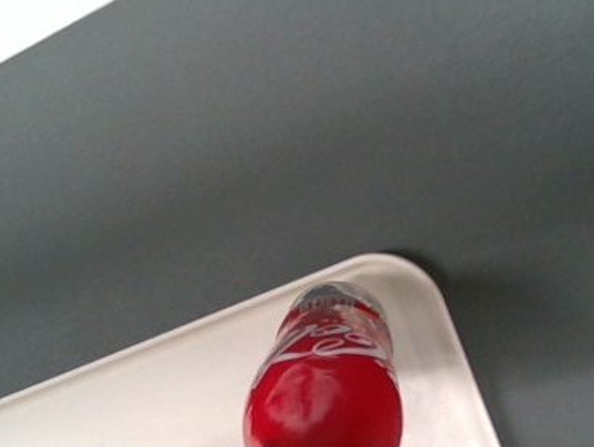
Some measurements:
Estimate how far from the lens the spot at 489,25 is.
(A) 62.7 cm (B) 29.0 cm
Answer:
(B)
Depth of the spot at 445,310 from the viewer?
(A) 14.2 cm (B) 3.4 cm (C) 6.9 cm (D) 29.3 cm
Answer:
(D)
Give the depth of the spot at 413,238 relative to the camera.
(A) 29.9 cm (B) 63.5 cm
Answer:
(A)
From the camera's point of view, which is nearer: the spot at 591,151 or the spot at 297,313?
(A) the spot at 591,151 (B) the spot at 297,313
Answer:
(B)
